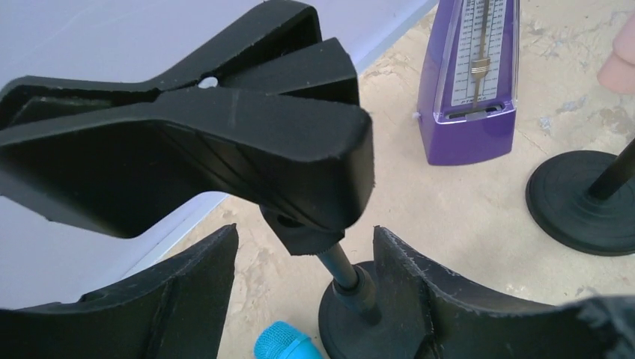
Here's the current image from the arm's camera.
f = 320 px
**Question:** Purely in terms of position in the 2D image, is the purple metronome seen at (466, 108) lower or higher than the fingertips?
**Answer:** higher

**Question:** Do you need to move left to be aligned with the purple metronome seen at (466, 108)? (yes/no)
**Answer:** no

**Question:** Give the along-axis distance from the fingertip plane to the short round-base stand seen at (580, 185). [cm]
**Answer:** 12.2 centimetres

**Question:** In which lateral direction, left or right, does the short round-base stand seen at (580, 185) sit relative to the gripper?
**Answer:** right

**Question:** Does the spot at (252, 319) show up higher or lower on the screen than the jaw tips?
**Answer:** lower

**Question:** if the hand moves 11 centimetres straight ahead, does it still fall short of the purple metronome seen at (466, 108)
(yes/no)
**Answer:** yes

